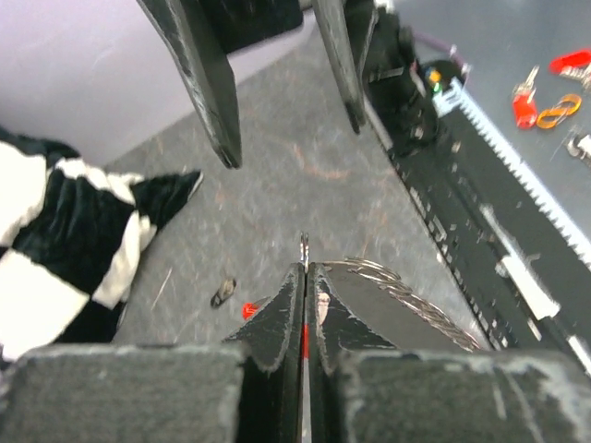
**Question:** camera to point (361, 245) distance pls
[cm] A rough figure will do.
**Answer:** 50 cm

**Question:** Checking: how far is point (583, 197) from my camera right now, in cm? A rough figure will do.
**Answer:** 40 cm

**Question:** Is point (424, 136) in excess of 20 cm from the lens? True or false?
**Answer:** True

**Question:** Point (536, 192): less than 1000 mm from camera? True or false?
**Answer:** True

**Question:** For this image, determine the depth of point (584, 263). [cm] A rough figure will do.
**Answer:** 37 cm

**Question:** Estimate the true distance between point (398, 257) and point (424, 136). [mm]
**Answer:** 169 mm

